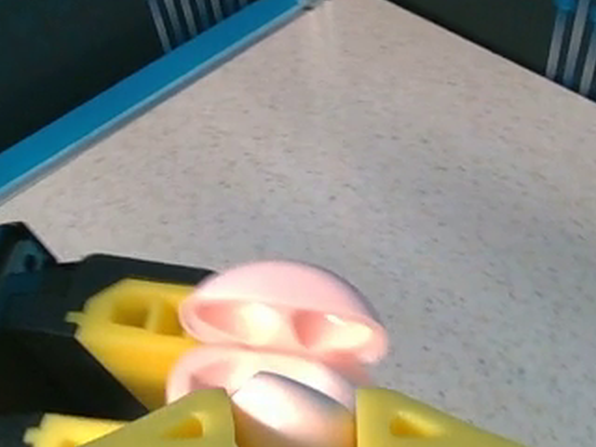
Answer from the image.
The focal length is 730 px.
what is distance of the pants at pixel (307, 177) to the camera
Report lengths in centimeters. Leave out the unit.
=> not found
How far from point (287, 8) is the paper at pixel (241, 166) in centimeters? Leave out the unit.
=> no paper in view
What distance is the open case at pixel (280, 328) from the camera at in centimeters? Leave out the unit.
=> 17
